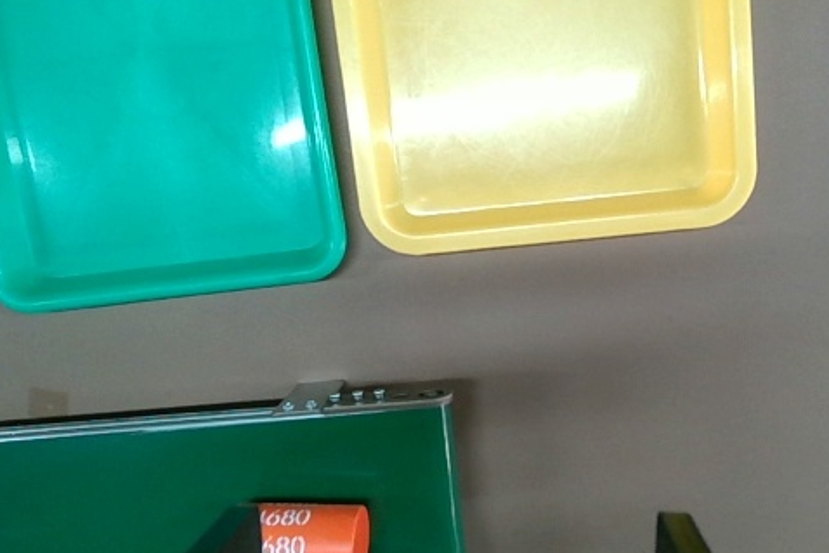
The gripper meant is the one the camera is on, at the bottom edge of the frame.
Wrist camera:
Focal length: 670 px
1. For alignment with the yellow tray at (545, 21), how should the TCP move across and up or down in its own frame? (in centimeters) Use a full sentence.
Before approaching the yellow tray, the arm must first move 3.8 centimeters to the right and 20.2 centimeters up.
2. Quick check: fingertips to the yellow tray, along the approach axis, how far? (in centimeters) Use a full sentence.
Counting only the direction the gripper points, the yellow tray is ahead of the jaw tips by 31.3 centimeters.
